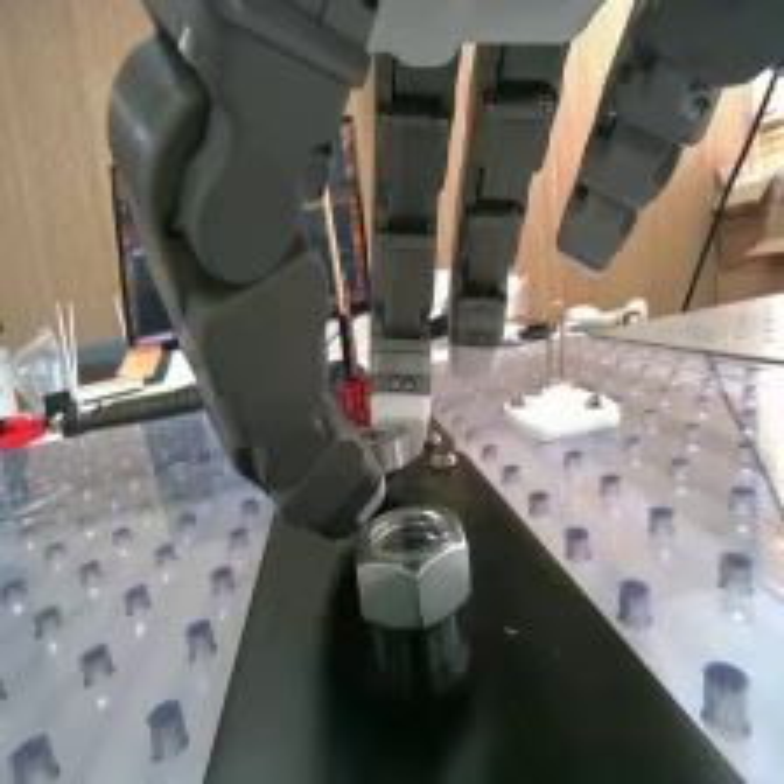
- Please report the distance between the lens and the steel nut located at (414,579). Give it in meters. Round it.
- Approx. 0.07m
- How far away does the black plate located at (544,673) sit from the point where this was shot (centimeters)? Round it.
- Approx. 8cm
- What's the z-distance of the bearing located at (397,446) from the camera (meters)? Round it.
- Approx. 0.14m
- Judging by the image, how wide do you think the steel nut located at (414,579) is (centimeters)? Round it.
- Approx. 2cm
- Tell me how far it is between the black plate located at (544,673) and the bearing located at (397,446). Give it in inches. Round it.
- Approx. 3in
